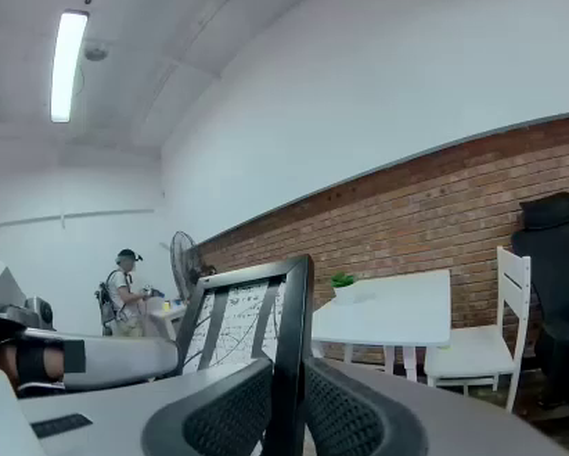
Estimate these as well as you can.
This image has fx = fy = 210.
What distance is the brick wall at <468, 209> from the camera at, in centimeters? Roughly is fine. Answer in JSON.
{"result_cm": 97}
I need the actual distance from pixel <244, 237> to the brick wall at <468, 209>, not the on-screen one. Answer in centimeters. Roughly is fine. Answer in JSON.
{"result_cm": 187}
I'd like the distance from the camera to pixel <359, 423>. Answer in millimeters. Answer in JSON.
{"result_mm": 54}
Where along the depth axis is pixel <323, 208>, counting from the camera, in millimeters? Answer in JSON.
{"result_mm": 1568}
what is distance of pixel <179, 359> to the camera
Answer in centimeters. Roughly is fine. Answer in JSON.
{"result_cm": 13}
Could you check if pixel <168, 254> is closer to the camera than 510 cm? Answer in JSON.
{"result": true}
